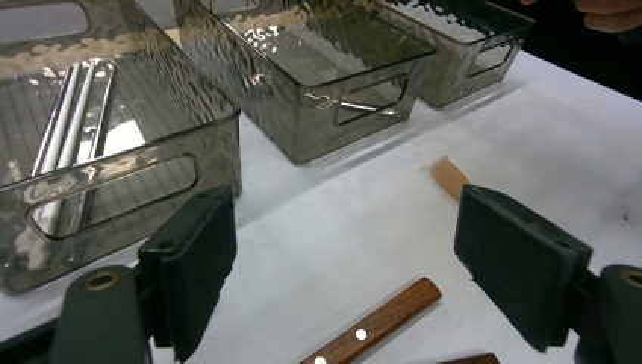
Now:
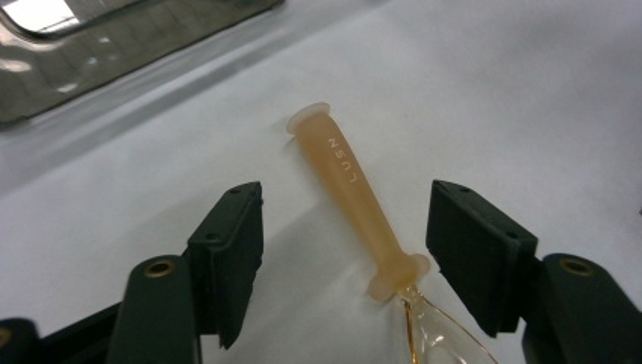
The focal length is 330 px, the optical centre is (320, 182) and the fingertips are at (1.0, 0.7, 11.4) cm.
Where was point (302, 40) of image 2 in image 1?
[421, 134]
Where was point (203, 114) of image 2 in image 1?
[384, 163]
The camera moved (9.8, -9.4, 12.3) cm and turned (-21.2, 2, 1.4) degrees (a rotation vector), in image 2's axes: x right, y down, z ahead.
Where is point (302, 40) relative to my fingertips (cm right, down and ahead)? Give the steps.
Match in image 1: (421, 134)
Lens distortion: small
Without the rotation = (421, 134) rotated by (21.2, -2, -1.4) degrees = (418, -6)
Parallax in x = 418 − 302 = 116 px
Pixels from centre = 418 − 320 = 98 px
Depth = (focal length × move right − pixels from centre × move ahead) / parallax = (330 × 9.8 − 98 × 12.3) / 116 = (3234 − 1205.4) / 116 = 2028.6 / 116 = 17.5 cm
Right of the camera = (x − centre x) × depth / focal length = (302 − 320) × 17.5 / 330 = -1.0 cm
Down from the camera = (y − centre y) × depth / focal length = (40 − 182) × 17.5 / 330 = -7.5 cm
From the fingertips = (right, down, depth) − fingertips = (-1.0, -7.5, 17.5) − (1.0, 0.7, 11.4) = (-2.0, -8.2, 6.1) cm
Between the fingers? no
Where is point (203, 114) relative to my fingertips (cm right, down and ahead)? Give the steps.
Match in image 1: (384, 163)
Lens distortion: small
Without the rotation = (384, 163) rotated by (21.2, -2, -1.4) degrees = (376, 31)
Parallax in x = 376 − 203 = 173 px
Pixels from centre = 376 − 320 = 56 px
Depth = (focal length × move right − pixels from centre × move ahead) / parallax = (330 × 9.8 − 56 × 12.3) / 173 = (3234 − 688.8) / 173 = 2545.2 / 173 = 14.7 cm
Right of the camera = (x − centre x) × depth / focal length = (203 − 320) × 14.7 / 330 = -5.2 cm
Down from the camera = (y − centre y) × depth / focal length = (114 − 182) × 14.7 / 330 = -3.0 cm
From the fingertips = (right, down, depth) − fingertips = (-5.2, -3.0, 14.7) − (1.0, 0.7, 11.4) = (-6.2, -3.7, 3.3) cm
Between the fingers? no
